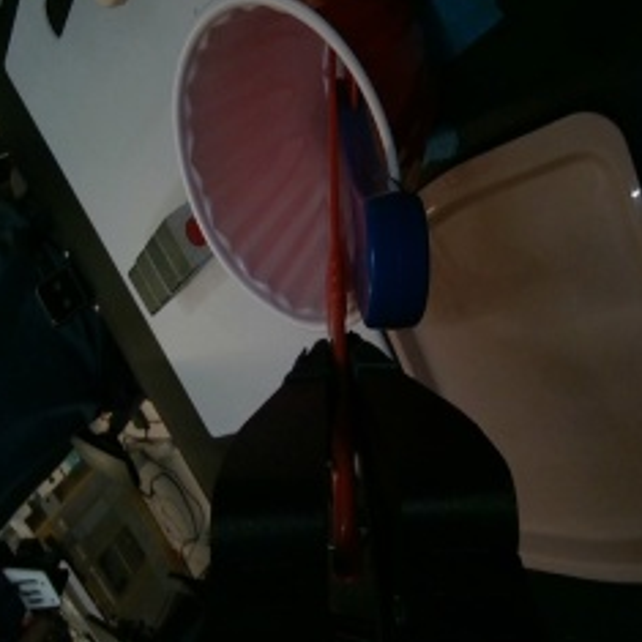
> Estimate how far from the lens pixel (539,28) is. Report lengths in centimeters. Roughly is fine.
Roughly 19 cm
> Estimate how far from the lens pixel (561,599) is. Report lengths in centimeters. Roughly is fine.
Roughly 32 cm
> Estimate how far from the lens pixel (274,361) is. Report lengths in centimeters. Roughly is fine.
Roughly 39 cm
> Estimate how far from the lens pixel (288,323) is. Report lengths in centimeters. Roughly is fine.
Roughly 35 cm
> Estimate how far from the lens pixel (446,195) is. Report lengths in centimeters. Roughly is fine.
Roughly 23 cm
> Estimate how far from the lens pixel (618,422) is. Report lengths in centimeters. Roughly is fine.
Roughly 24 cm
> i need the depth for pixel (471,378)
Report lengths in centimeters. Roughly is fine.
Roughly 28 cm
